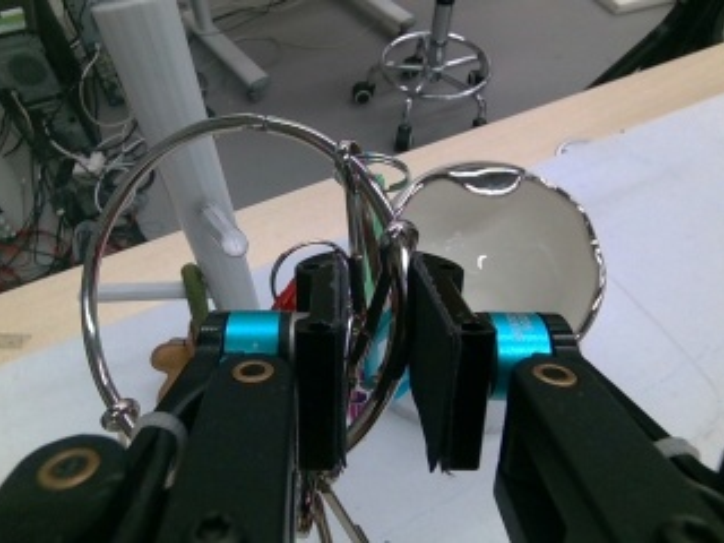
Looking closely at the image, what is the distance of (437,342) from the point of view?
85mm

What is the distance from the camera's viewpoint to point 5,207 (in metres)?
1.137

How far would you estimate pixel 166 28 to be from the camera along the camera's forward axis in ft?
0.441

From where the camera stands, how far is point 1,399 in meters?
0.316

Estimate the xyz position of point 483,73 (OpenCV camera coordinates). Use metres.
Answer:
(0.355, -0.585, 1.473)

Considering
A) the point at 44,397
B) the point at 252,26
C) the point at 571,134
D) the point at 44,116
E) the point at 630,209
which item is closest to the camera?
the point at 44,397

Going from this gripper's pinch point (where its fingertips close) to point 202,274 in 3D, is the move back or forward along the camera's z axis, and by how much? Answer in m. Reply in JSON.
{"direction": "forward", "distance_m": 0.088}

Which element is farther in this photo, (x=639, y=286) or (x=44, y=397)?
(x=639, y=286)

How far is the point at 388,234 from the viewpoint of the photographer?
0.106m

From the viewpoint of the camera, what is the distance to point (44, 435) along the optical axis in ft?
0.997

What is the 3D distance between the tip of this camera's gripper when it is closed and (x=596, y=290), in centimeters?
21.1

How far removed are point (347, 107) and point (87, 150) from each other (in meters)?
0.770

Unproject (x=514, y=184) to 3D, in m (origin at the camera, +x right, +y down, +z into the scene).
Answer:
(0.085, -0.049, 0.280)

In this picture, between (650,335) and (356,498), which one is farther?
(650,335)

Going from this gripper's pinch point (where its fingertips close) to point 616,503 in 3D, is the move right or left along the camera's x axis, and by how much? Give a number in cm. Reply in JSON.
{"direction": "right", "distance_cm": 2.4}

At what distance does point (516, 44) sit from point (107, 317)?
174.8 cm

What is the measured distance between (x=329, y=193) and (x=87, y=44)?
139.5 centimetres

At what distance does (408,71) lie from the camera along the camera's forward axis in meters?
1.474

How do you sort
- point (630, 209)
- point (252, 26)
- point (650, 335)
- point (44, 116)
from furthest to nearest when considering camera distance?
point (252, 26) > point (44, 116) > point (630, 209) > point (650, 335)

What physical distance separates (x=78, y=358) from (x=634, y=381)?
15.21 inches

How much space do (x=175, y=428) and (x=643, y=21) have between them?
7.363ft

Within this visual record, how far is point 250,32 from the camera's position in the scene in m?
1.735

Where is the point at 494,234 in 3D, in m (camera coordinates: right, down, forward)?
(0.090, -0.026, 0.342)

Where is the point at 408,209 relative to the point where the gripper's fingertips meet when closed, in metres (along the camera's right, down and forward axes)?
(0.025, -0.044, 0.178)

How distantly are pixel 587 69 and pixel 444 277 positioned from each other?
6.057 feet

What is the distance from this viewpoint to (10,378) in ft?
1.063

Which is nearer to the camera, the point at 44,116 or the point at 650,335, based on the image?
the point at 650,335
